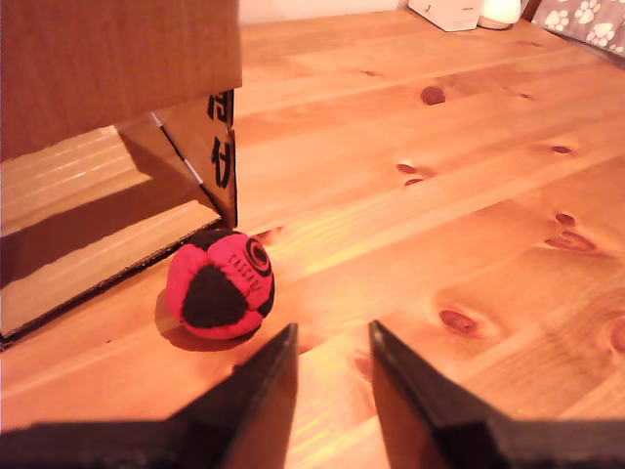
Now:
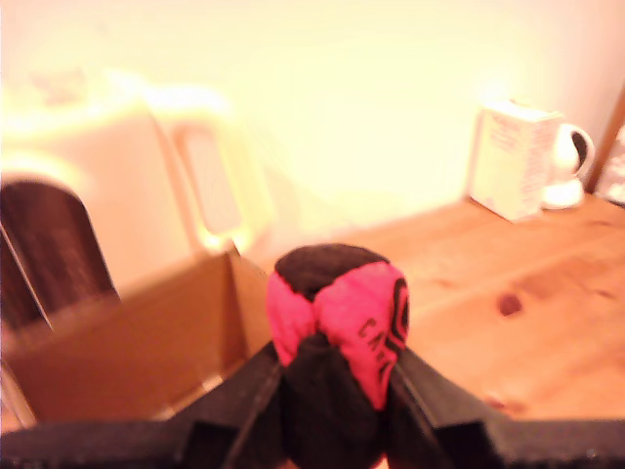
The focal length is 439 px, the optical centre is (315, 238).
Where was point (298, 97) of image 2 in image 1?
out of view
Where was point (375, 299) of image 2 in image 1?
moved
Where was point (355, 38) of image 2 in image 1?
out of view
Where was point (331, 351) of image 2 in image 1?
moved
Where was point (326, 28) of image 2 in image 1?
out of view
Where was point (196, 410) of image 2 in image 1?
on the gripper
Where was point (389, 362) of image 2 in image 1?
on the gripper
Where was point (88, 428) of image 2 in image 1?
on the gripper
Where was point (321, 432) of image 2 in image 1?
moved
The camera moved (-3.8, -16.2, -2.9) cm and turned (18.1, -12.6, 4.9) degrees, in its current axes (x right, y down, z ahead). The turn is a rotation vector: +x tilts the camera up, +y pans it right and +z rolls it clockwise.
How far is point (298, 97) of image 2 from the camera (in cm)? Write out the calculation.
Same point in image 1: out of view, so can't triangulate
Depth by eye ~ 55.6 cm
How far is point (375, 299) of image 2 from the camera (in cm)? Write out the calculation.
Same point in image 1: it moved, so can't triangulate
Depth by eye ~ 9.0 cm
